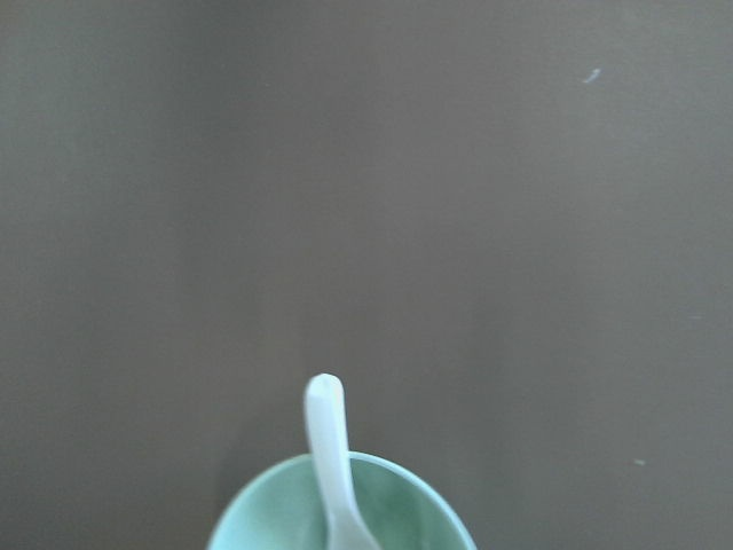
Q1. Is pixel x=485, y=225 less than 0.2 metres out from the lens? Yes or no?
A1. No

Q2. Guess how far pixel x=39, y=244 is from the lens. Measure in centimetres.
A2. 37.3 centimetres

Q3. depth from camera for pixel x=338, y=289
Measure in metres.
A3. 0.315 metres

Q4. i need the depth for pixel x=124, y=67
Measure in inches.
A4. 15.1 inches

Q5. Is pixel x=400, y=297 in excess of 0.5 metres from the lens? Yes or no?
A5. No

